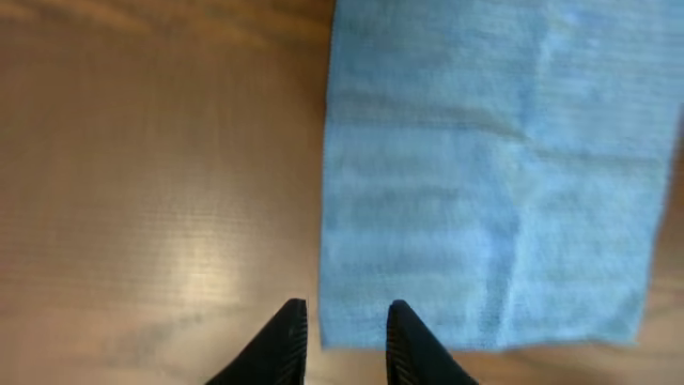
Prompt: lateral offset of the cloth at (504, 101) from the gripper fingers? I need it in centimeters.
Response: right by 11.9

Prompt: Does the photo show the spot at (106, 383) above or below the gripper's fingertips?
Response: below

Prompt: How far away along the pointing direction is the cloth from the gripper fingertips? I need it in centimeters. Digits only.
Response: 18.9

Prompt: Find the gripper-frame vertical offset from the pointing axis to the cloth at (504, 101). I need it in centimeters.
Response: up by 2.0

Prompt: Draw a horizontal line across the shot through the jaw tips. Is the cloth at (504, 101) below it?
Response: no

